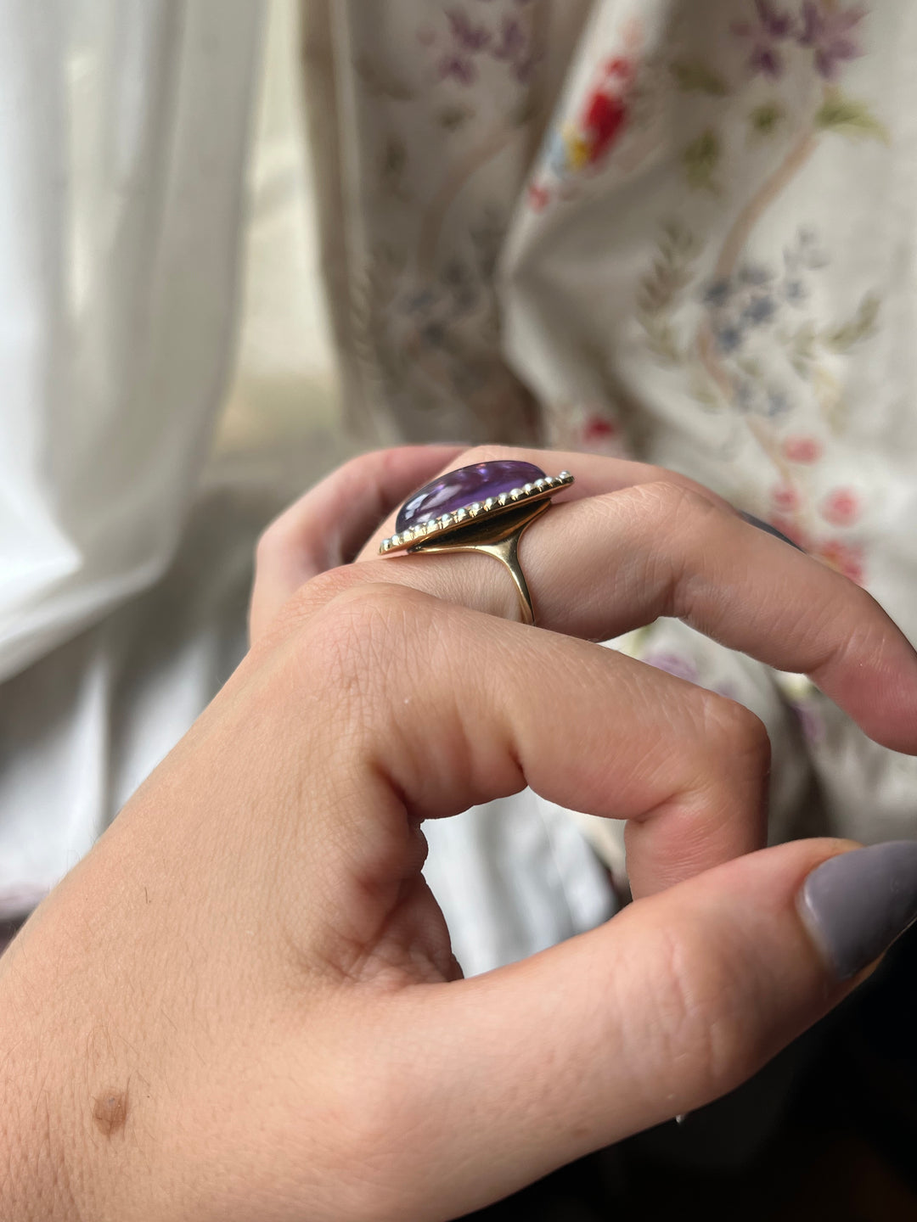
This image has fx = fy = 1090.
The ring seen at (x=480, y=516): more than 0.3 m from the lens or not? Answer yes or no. No.
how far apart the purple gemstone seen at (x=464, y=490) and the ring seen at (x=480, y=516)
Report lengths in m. 0.005 m.
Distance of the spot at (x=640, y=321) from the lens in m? 0.181 m.
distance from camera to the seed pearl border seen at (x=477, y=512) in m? 0.127 m.
